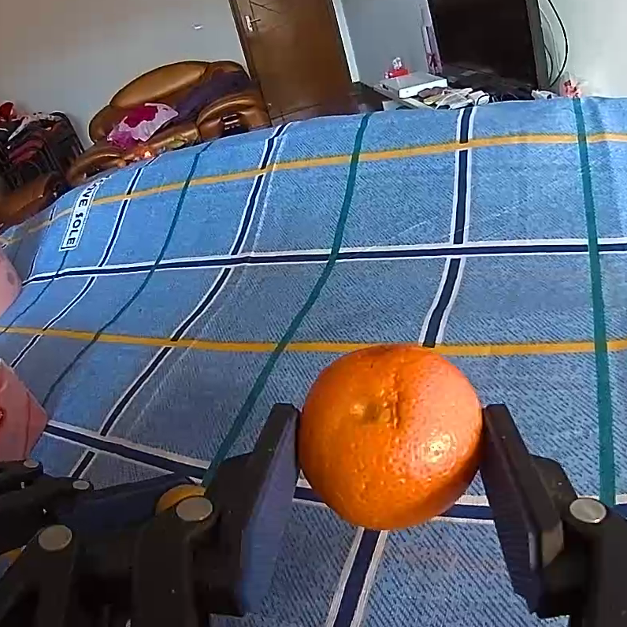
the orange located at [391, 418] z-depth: 10 cm
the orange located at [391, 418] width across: 4 cm
